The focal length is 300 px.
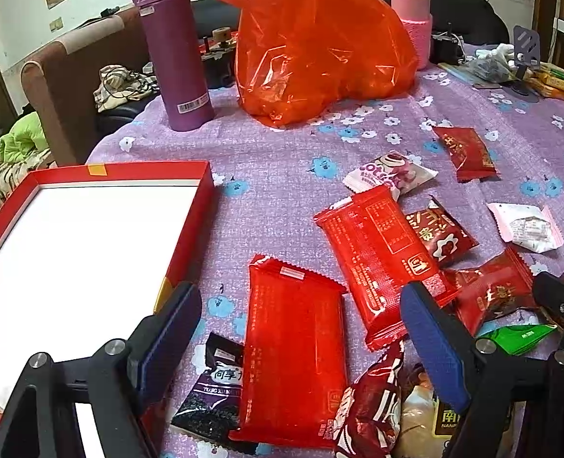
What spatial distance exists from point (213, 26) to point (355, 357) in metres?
1.636

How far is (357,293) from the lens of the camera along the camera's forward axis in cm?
18.0

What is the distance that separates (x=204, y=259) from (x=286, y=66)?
230 millimetres

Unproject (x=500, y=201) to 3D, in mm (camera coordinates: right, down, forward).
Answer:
(200, -21, 223)

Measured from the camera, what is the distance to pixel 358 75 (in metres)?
0.340

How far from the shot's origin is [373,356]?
0.526ft

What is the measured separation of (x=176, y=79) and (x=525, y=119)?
0.477 metres

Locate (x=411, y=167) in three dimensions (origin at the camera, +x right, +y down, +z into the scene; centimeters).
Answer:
(10.9, -5.1, 23.5)

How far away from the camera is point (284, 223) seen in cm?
24.0

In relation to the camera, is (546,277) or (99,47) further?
(99,47)

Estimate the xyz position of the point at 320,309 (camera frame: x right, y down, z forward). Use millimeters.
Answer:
(21, 46, 168)

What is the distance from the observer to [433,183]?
24.9cm

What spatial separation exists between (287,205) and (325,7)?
0.230 metres

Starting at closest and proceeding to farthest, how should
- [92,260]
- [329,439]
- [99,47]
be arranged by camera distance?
1. [329,439]
2. [92,260]
3. [99,47]

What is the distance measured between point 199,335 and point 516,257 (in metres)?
0.216

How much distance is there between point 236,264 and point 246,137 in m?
0.175

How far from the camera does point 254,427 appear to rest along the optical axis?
0.114 metres

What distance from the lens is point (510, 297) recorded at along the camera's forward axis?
143 millimetres

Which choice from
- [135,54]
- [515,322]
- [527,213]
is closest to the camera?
[515,322]

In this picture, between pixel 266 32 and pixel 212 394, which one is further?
pixel 266 32

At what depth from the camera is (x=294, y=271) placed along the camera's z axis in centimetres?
18.3

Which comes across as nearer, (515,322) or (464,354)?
(464,354)

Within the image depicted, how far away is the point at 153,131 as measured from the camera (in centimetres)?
36.2
